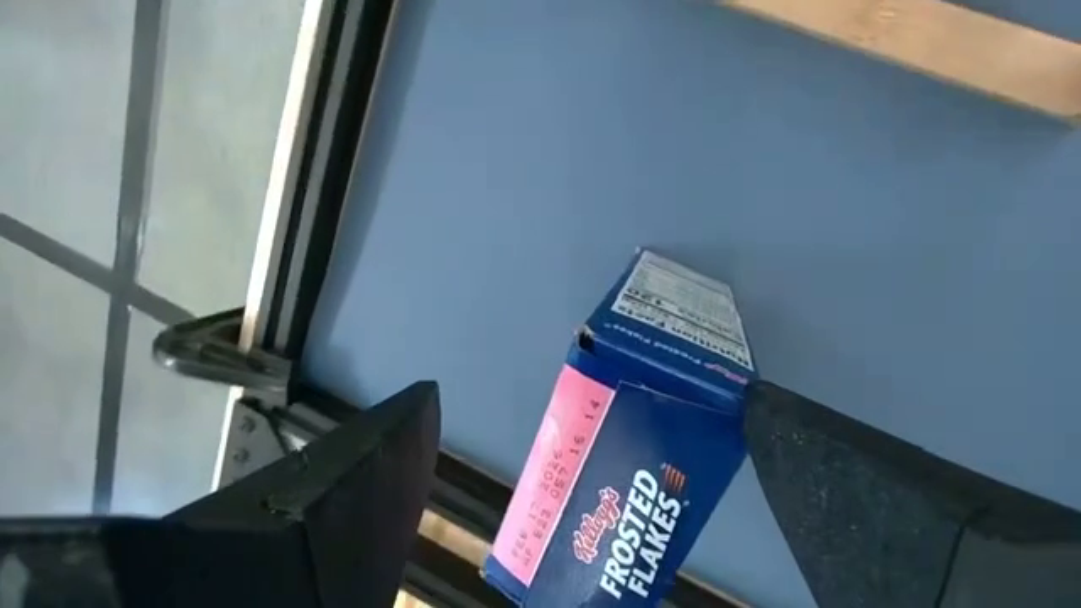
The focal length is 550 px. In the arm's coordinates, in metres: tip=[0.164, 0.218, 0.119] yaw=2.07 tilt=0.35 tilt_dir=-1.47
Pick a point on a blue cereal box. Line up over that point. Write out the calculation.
Blue cereal box: pixel (651, 448)
Where the gripper would land: (596, 404)
Error right in the picture ≈ 0.011 m
Error up in the picture ≈ -0.007 m
Picture right, in the arm's axes = (cos(yaw), sin(yaw)) = (cos(2.07), sin(2.07)) = (-0.479, 0.878)
Picture up, in the arm's axes = (-sin(yaw), cos(yaw)) = (-0.878, -0.479)
Move = error right × picture right + error up × picture up = 0.011 × (-0.479, 0.878) + (-0.007) × (-0.878, -0.479) = (0.001, 0.013) m
Target = tip + move = (0.164, 0.218) + (0.001, 0.013) = (0.165, 0.231) m
Distance to move = √(0.001² + 0.013²) = 0.013 m
Already lined up (within 0.02 m)? 0.013 < 0.02, so yes
